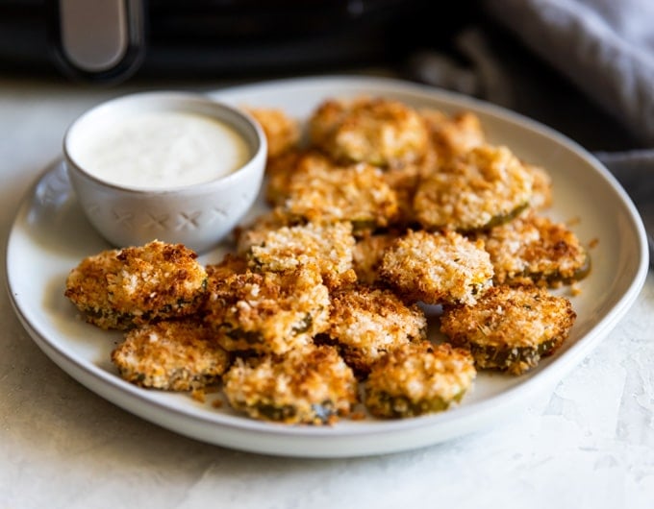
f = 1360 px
Please give distance of the small bowl of dip @ (165, 167) from the ranch dipping sauce @ (163, 150).
14 millimeters

which is nearer, the small bowl of dip @ (165, 167) or pixel (274, 64)
[A] pixel (274, 64) [B] the small bowl of dip @ (165, 167)
B

camera to pixel (16, 138) distance pls
[A] 319 millimeters [B] 3114 millimeters [C] 682 millimeters [D] 1457 millimeters
C

What's the distance between pixel (274, 64) and pixel (516, 268)?
[A] 217 millimeters [B] 336 millimeters [C] 140 millimeters
A

